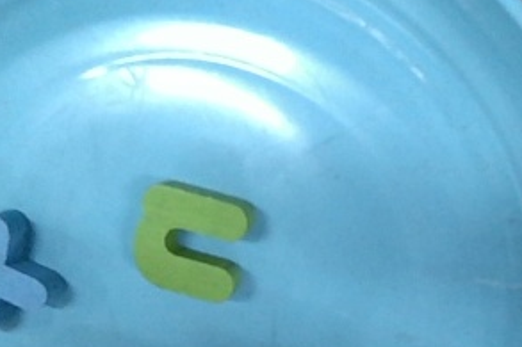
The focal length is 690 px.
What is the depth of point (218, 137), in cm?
15.4
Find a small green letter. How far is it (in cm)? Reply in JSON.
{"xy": [175, 207], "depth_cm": 15.0}
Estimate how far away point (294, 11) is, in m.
0.143
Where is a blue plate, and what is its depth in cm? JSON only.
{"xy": [68, 20], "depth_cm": 14.9}
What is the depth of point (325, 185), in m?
0.154
